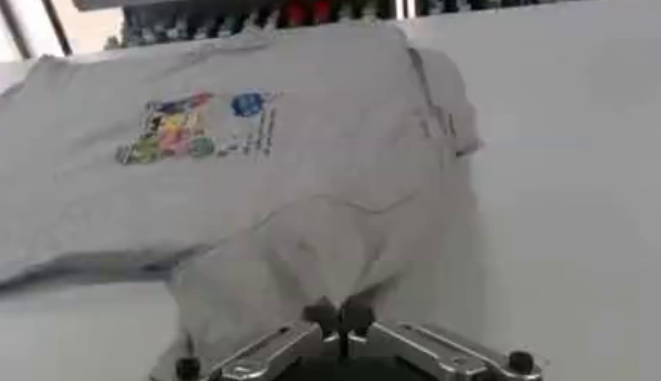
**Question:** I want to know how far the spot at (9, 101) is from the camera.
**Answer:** 24.2in

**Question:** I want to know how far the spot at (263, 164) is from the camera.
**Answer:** 16.8in

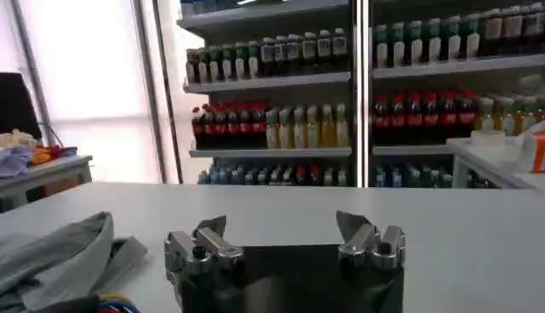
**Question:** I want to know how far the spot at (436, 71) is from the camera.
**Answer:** 48.2in

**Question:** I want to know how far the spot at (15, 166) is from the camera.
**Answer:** 42.9in

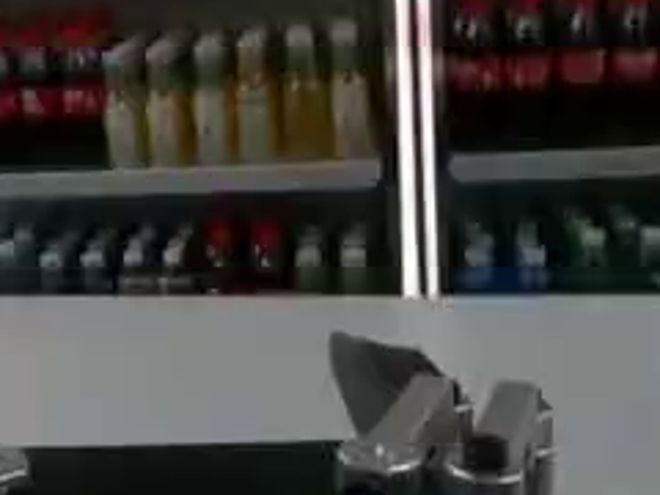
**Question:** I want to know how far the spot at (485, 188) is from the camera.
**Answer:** 63.5in

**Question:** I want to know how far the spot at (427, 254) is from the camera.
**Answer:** 53.8in

